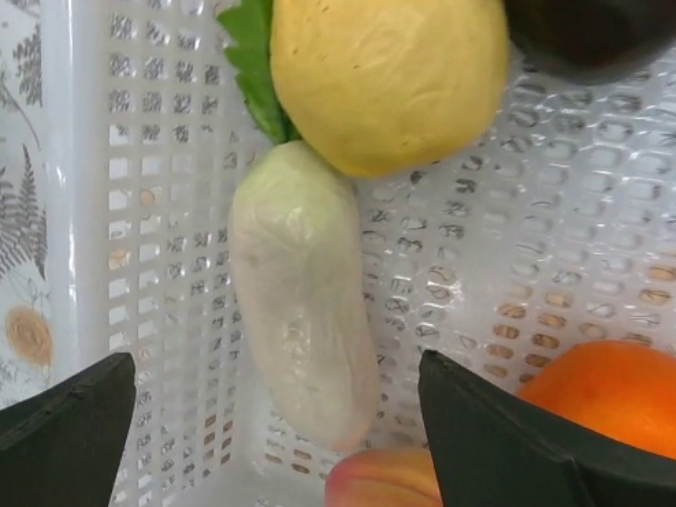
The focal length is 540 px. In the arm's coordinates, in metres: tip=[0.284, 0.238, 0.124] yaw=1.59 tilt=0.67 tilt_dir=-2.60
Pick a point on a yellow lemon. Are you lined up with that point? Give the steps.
Yellow lemon: pixel (392, 52)
Spot straight below the gripper: (333, 306)
Gap right in the picture ≈ 0.022 m
Gap up in the picture ≈ 0.083 m
Picture right, in the arm's axes = (cos(yaw), sin(yaw)) = (cos(1.59), sin(1.59)) = (-0.019, 1.000)
Picture up, in the arm's axes = (-sin(yaw), cos(yaw)) = (-1.000, -0.019)
Move = gap right × picture right + gap up × picture up = 0.022 × (-0.019, 1.000) + 0.083 × (-1.000, -0.019) = (-0.083, 0.020) m
Target = tip + move = (0.284, 0.238) + (-0.083, 0.020) = (0.201, 0.258) m
Length of the move = √((-0.083)² + 0.020²) = 0.085 m
Lined up (within 0.02 m)? 0.085 ≥ 0.02, so no
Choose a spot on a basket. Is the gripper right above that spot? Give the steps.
Basket: pixel (564, 233)
Spot straight below the gripper: (333, 306)
Gap right in the picture ≈ 0.078 m
Gap up in the picture ≈ 0.024 m
Picture right, in the arm's axes = (cos(yaw), sin(yaw)) = (cos(1.59), sin(1.59)) = (-0.019, 1.000)
Picture up, in the arm's axes = (-sin(yaw), cos(yaw)) = (-1.000, -0.019)
Move = gap right × picture right + gap up × picture up = 0.078 × (-0.019, 1.000) + 0.024 × (-1.000, -0.019) = (-0.025, 0.078) m
Target = tip + move = (0.284, 0.238) + (-0.025, 0.078) = (0.259, 0.316) m
Length of the move = √((-0.025)² + 0.078²) = 0.082 m
Lined up (within 0.02 m)? 0.082 ≥ 0.02, so no
